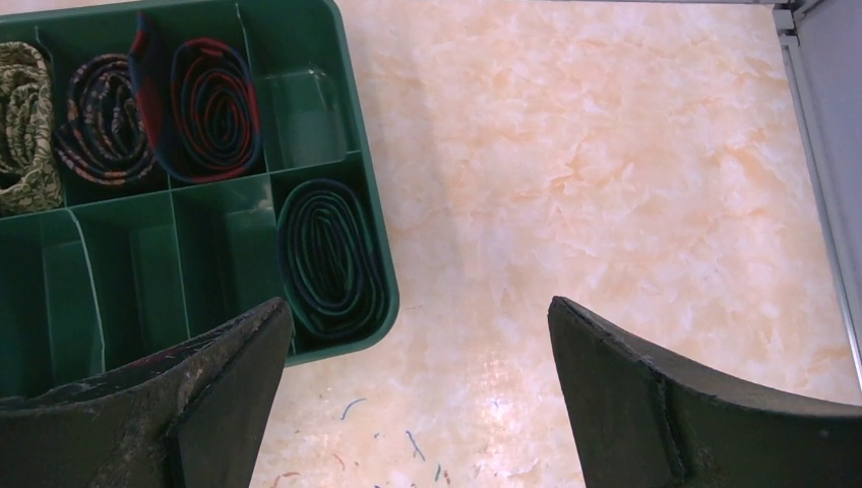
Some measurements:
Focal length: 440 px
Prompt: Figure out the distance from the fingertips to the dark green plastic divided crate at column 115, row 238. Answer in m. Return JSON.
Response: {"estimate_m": 0.272}

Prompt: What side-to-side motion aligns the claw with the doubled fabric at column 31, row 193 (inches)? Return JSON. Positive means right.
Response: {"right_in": -9.2}

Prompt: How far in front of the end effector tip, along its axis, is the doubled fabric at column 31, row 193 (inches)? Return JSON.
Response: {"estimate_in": 4.4}

